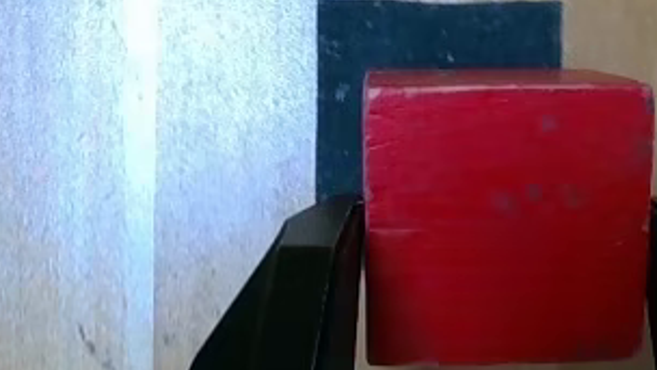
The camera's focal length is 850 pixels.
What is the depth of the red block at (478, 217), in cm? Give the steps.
Real span ~ 3.8 cm
Edge pixels: (366, 217), (649, 217)
Span in the image = 649 - 366 = 283 px
Depth = focal length * real span / span in the image = 850 * 3.8 / 283 = 11.4 cm
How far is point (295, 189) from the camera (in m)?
0.168
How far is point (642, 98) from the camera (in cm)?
11.2
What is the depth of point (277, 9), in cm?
16.9
